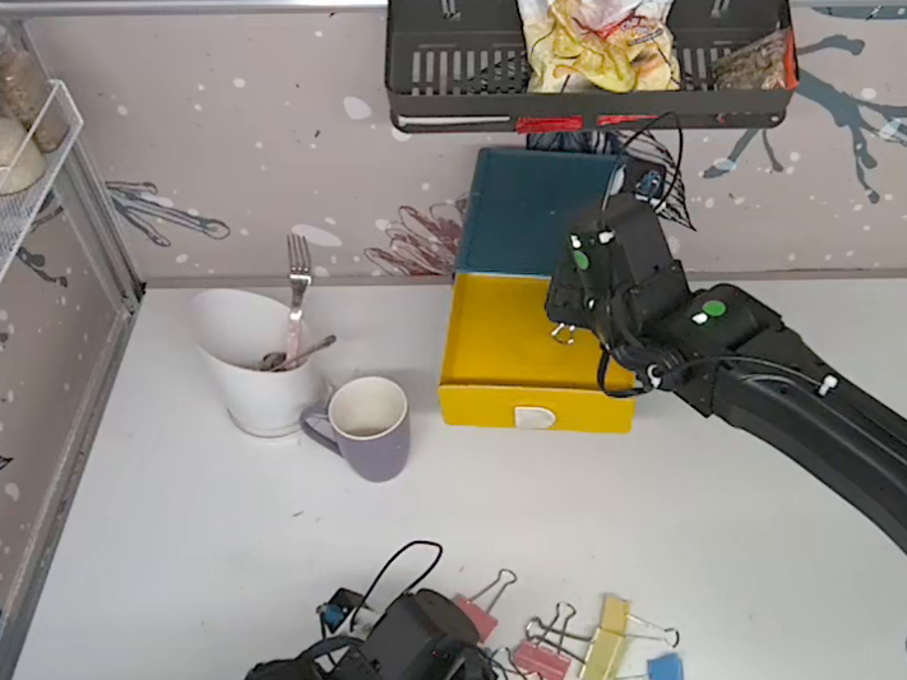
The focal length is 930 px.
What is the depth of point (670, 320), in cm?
64.7
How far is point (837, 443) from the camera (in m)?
0.560
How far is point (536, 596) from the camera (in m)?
0.942
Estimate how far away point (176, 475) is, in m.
1.045
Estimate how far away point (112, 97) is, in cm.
107.6
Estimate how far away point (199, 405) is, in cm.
108.0
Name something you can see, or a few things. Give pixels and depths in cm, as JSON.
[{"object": "metal fork", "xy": [299, 253], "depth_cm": 104.0}, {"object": "purple mug", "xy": [368, 417], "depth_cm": 101.5}, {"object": "white utensil cup", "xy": [244, 337], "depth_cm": 105.3}, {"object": "small clear spice jar", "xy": [27, 97], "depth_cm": 87.4}]
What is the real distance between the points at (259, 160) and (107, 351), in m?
0.338
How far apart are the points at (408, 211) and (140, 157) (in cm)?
33.1
